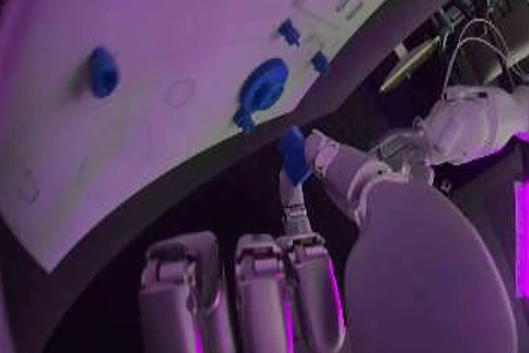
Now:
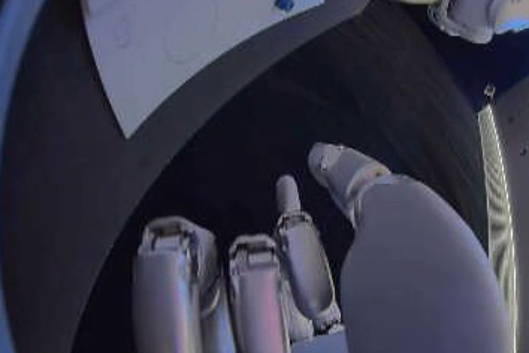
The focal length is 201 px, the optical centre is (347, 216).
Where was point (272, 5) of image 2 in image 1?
[230, 121]
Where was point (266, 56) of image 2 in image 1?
[223, 160]
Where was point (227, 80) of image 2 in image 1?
[173, 187]
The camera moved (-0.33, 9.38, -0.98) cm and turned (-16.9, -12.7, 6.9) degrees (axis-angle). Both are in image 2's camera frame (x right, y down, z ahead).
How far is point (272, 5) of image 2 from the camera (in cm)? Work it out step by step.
In image 1: (230, 121)
Lens distortion: too large to triangulate
Depth ≈ 20.3 cm
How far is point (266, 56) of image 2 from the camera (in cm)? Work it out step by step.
In image 1: (223, 160)
Lens distortion: too large to triangulate
Depth ≈ 30.5 cm
